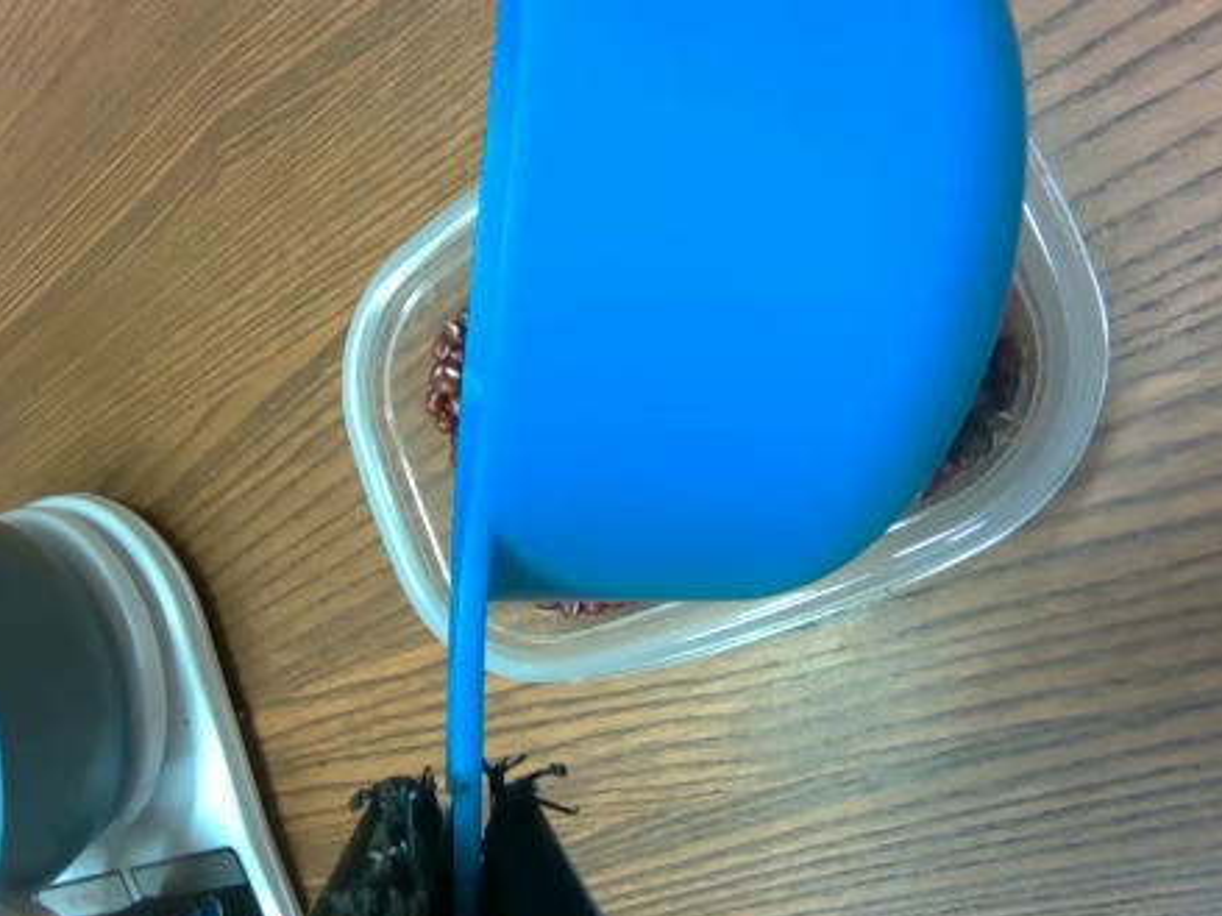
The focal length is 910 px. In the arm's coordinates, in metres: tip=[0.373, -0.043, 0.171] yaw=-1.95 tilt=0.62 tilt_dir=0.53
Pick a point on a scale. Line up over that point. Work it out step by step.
Scale: pixel (187, 845)
Where the gripper would land: (740, 635)
Gap right in the picture ≈ -0.227 m
Gap up in the picture ≈ -0.120 m
Picture right, in the arm's axes = (cos(yaw), sin(yaw)) = (cos(-1.95), sin(-1.95)) = (-0.370, -0.929)
Picture up, in the arm's axes = (-sin(yaw), cos(yaw)) = (0.929, -0.370)
Move = gap right * picture right + gap up * picture up = -0.227 * (-0.370, -0.929) + (-0.120) * (0.929, -0.370) = (-0.027, 0.255) m
Target = tip + move = (0.373, -0.043) + (-0.027, 0.255) = (0.346, 0.212) m
Length of the move = sqrt((-0.027)^2 + 0.255^2) = 0.256 m
Lined up before moving (within 0.02 m)? 0.256 >= 0.02, so no
